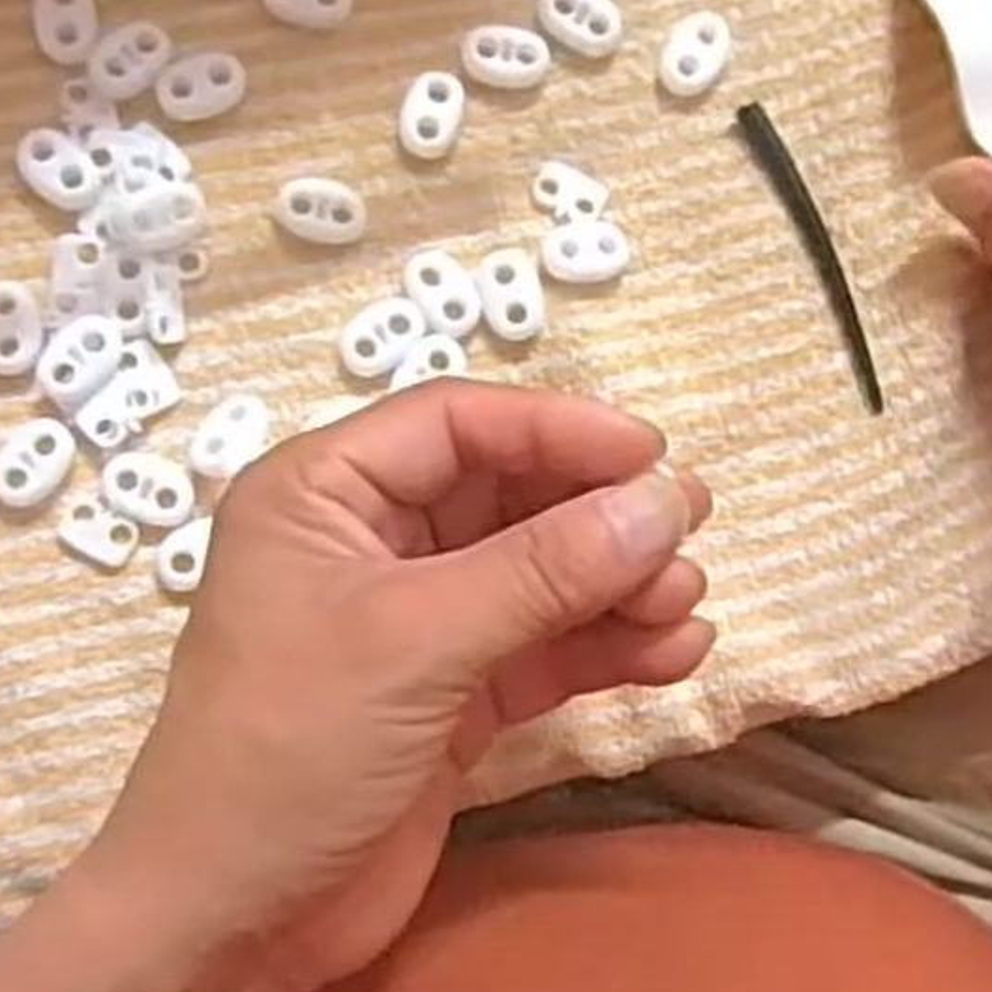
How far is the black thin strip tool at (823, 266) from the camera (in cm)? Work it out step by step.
Opposite edges: (744, 103), (886, 406)
Physical size parallel to the image plane ≈ 8.7 cm
Size in pixels = √((886 − 744)² + (406 − 103)²) = 335 px
Focal length ≈ 1400 px
Distance = focal length × physical size ÷ size in pixels = 1400 × 8.7 ÷ 335 = 36.4 cm
